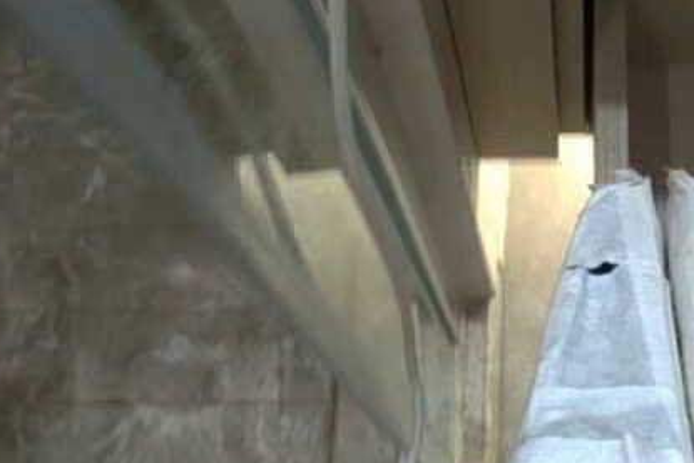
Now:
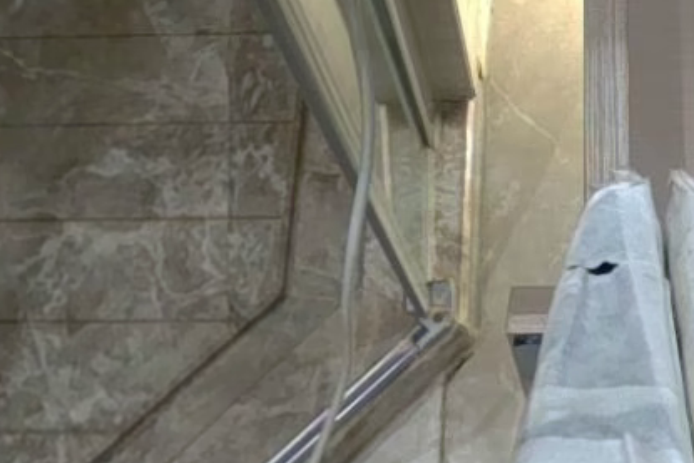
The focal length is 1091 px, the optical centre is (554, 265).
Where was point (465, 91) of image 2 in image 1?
[486, 290]
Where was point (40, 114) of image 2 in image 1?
[110, 301]
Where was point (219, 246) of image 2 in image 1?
[272, 428]
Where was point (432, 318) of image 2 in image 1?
out of view
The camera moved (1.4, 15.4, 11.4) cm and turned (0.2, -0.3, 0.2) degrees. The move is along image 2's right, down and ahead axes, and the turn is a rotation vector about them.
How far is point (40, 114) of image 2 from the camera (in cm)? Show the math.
Same point in image 1: (110, 301)
Lens distortion: small
With the camera's turn undone = (110, 301) rotated by (-0.2, 0.3, -0.2) degrees = (117, 306)
Shift in y = 306 - 114 = 192 px
Pixels from centre = 306 - 265 = 41 px
Depth = (focal length · move down - pixels from centre · move ahead) / shift = (1091 · 15.4 - 41 · 11.4) / 192 = (16801.4 - 467.4) / 192 = 16334 / 192 = 85.1 cm
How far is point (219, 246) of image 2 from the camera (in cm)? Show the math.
Same point in image 1: (272, 428)
Lens distortion: small
With the camera's turn undone = (272, 428) rotated by (-0.2, 0.3, -0.2) degrees = (279, 433)
Shift in y = 433 - 246 = 187 px
Pixels from centre = 433 - 265 = 168 px
Depth = (focal length · move down - pixels from centre · move ahead) / shift = (1091 · 15.4 - 168 · 11.4) / 187 = (16801.4 - 1915.2) / 187 = 14886.2 / 187 = 79.6 cm
